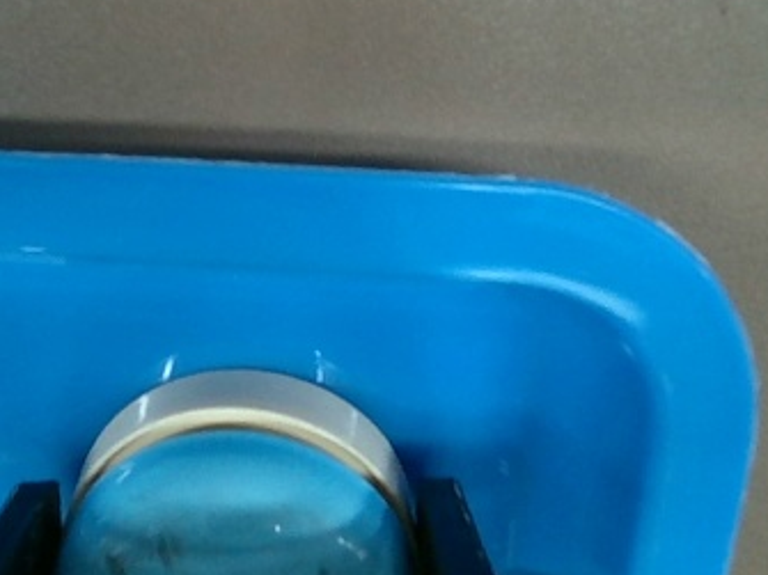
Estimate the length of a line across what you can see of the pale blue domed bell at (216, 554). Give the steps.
True span ~ 5.4 cm
Edge pixels: (60, 554), (416, 554)
Apparent span = 416 - 60 = 356 px
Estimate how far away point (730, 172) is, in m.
0.145
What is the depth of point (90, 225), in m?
0.120
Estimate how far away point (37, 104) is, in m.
0.145
